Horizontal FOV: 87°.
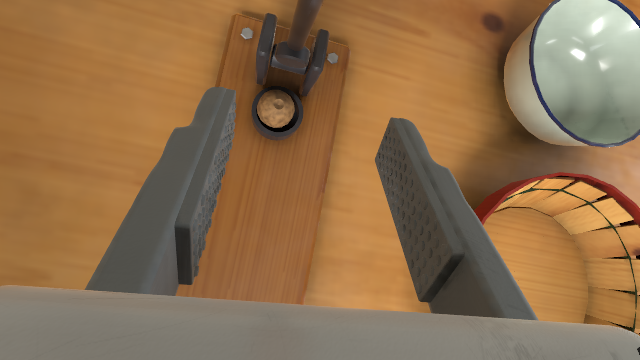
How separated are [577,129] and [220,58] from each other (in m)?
0.407

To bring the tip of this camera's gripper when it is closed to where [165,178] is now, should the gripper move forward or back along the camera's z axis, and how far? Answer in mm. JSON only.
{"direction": "back", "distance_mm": 64}

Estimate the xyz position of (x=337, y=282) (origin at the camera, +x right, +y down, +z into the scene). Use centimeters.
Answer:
(1.7, 10.2, 33.7)

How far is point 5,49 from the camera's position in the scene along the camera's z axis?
0.957ft

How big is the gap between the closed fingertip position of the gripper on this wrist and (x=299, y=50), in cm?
10.6

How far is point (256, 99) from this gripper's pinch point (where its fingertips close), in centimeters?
16.8

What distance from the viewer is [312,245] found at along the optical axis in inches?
12.44

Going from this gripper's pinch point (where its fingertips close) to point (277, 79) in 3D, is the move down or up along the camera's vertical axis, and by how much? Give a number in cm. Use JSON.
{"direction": "up", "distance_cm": 6.9}

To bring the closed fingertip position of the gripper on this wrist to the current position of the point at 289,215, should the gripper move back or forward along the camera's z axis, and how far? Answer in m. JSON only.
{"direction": "forward", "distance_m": 0.168}

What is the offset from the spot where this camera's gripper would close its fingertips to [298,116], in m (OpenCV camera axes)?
(-0.015, -0.031, 0.161)

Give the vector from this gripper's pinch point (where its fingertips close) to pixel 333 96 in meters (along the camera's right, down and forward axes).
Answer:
(0.017, -0.055, 0.186)

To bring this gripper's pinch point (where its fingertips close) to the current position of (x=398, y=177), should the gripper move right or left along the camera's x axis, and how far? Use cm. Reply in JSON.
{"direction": "right", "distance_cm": 3.2}

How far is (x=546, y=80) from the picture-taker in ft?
1.338

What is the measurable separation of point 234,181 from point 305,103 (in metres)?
0.100

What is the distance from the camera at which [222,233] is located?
0.298 metres

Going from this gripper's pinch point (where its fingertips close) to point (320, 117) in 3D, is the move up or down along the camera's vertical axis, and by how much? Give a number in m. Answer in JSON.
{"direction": "up", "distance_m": 0.034}

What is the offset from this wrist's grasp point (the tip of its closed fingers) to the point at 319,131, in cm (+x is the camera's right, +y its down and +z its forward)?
(0.4, -2.0, 18.0)

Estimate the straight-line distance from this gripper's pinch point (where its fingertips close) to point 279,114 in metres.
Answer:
0.144

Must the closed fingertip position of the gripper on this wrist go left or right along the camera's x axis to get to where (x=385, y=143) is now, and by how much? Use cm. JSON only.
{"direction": "right", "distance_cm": 3.1}

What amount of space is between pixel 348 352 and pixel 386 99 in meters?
0.344
